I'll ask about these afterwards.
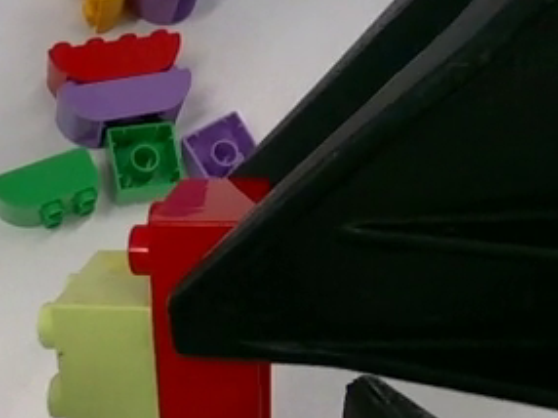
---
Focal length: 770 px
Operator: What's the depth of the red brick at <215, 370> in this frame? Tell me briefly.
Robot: About 13.8 centimeters.
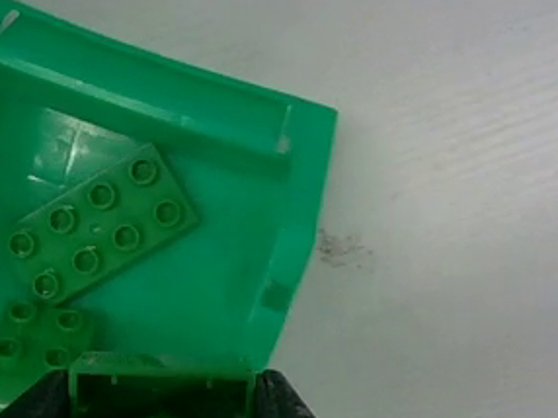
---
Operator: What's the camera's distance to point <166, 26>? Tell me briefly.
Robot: The camera is 27.0 centimeters from point <166, 26>.
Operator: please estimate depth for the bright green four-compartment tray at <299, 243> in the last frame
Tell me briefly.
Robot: 19.4 centimeters or so.
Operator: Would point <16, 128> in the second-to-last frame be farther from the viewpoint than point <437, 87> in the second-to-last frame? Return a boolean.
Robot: True
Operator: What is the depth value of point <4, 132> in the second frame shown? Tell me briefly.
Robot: 25.9 centimeters, roughly.
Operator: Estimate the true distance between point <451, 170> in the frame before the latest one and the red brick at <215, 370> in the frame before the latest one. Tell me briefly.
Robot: 5.6 centimeters
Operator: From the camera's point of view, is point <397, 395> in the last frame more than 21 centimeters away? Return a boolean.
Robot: True
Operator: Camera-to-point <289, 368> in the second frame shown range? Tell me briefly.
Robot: It's about 27.2 centimeters away.
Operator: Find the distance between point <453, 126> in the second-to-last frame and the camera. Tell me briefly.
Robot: 11.0 centimeters from the camera.
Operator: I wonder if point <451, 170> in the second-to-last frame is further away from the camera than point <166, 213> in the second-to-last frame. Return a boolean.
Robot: False
